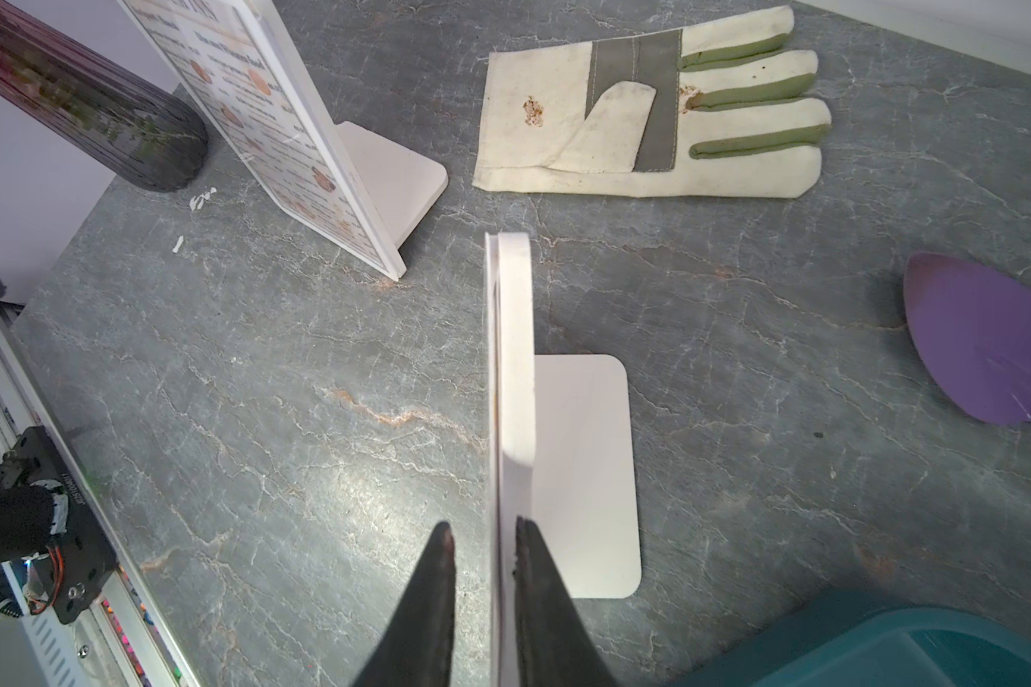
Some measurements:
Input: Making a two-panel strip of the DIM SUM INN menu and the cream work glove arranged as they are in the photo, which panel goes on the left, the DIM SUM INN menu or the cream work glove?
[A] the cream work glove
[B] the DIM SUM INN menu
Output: B
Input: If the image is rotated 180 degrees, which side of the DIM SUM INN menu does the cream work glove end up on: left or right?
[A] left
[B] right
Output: A
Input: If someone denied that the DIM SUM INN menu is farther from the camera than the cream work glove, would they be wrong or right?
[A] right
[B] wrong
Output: A
